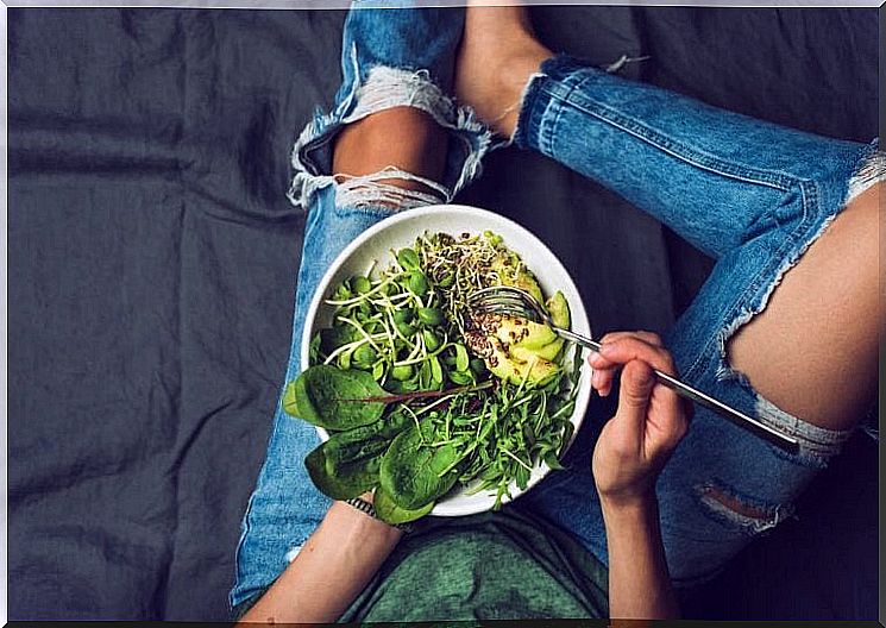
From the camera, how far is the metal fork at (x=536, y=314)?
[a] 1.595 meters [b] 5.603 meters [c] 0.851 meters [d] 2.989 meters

[c]

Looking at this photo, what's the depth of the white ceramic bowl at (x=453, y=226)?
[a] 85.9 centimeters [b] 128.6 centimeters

[a]

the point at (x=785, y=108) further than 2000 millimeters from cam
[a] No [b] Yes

[a]

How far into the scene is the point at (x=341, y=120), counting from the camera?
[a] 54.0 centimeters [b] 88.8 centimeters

[b]

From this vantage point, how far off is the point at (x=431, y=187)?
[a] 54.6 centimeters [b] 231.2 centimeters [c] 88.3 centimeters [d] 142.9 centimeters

[c]

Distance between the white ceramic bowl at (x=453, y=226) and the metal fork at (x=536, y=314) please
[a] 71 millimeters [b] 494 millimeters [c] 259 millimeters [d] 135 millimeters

[a]

